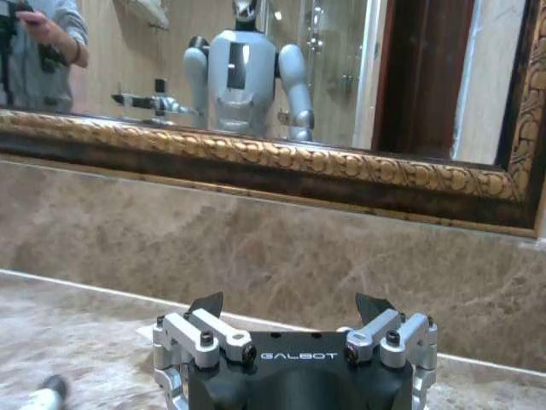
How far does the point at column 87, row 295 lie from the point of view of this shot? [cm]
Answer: 37.7
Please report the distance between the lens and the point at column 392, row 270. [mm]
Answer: 340
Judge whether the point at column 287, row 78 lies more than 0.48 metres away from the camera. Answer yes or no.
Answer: Yes.
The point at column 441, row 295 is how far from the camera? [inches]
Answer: 13.2
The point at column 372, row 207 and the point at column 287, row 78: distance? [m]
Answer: 0.797
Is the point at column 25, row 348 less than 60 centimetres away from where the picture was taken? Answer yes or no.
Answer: Yes.
